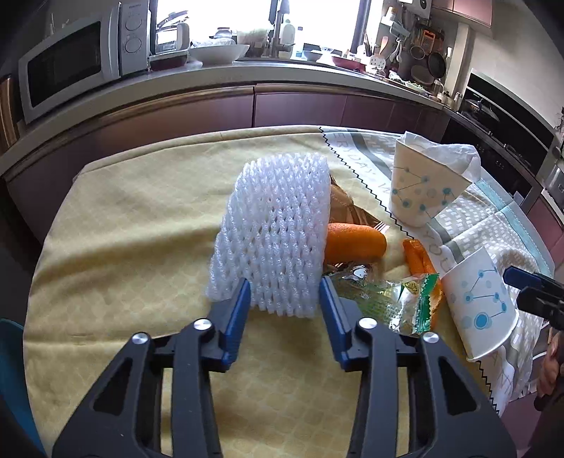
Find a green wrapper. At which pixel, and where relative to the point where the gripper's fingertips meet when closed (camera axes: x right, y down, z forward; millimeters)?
[387, 299], offset (64, 10, -13)

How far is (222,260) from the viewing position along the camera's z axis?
0.127 metres

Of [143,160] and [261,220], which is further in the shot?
[143,160]

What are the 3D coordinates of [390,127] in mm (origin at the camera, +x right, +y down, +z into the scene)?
(502, -476, 859)

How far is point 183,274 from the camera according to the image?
13.9 cm

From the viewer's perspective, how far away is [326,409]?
90mm

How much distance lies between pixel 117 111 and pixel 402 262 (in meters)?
0.550

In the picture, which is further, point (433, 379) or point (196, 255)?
point (196, 255)

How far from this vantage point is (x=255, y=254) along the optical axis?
0.127 metres

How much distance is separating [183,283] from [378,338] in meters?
0.124

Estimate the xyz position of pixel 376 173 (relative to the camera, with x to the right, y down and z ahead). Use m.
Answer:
(0.126, -0.074, 0.270)

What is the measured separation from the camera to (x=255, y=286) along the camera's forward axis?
0.398ft

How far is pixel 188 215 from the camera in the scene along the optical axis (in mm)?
175

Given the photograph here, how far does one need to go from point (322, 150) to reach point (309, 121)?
1.299ft

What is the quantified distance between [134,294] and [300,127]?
1.005 feet

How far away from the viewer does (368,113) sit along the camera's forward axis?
2.376ft

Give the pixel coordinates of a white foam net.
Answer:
[278, 229]

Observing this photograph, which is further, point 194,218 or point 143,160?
point 143,160

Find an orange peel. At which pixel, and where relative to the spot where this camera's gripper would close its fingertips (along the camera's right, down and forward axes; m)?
(352, 241), offset (0.048, -0.025, 0.016)

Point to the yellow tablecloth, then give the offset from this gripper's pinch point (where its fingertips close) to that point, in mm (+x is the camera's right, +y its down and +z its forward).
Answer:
(123, 229), offset (-140, -33, 21)

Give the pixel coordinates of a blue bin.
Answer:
[11,369]

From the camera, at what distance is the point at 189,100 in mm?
391

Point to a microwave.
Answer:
[77,67]
